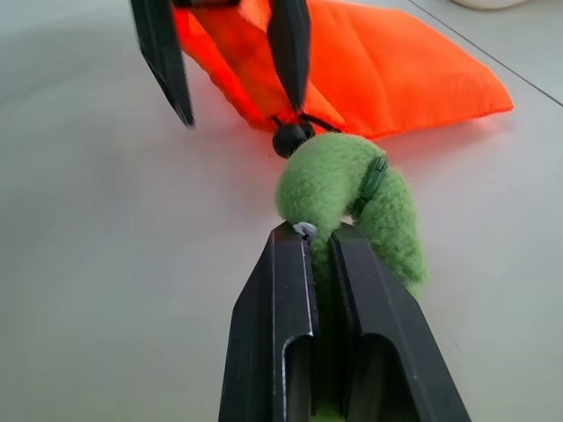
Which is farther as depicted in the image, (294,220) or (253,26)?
(253,26)

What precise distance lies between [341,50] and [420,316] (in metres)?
0.201

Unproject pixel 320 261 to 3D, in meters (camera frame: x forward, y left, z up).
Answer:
(0.079, -0.010, -0.012)

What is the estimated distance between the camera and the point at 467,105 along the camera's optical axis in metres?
0.217

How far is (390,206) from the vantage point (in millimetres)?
98

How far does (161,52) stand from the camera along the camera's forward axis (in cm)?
13.3

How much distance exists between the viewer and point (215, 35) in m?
0.179

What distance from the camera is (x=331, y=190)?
91 mm

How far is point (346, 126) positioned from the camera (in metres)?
0.195

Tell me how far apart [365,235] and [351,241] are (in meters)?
0.019

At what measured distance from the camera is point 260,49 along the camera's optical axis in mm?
174

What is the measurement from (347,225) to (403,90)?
15.4cm

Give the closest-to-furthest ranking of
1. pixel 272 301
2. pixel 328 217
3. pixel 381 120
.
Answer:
1. pixel 272 301
2. pixel 328 217
3. pixel 381 120

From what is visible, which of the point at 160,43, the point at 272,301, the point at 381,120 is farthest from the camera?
the point at 381,120

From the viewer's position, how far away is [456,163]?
216 millimetres

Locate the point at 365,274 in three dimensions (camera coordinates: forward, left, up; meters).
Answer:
(0.066, -0.017, -0.012)

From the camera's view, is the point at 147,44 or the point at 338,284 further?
the point at 147,44

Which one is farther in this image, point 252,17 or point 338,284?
point 252,17

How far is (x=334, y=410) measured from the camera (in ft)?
0.218

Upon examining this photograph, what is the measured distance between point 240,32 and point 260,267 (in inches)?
5.58

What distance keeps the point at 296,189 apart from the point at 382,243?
1.11 inches

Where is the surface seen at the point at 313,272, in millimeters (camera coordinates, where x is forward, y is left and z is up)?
(78, -8, -14)

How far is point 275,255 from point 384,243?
38mm
